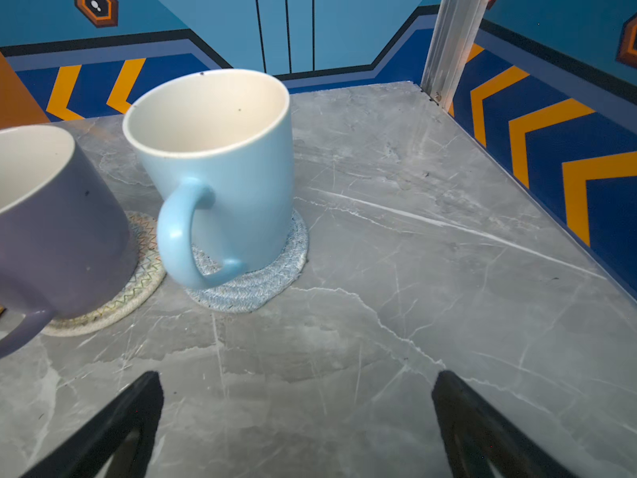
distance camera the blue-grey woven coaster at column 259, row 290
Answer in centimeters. 18.7 centimetres.
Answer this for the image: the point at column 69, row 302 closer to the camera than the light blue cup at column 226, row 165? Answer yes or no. No.
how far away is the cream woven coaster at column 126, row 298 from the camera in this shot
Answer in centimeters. 18.1 centimetres.
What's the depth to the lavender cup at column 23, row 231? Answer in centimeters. 11.8 centimetres.
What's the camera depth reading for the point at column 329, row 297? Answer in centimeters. 19.2 centimetres.
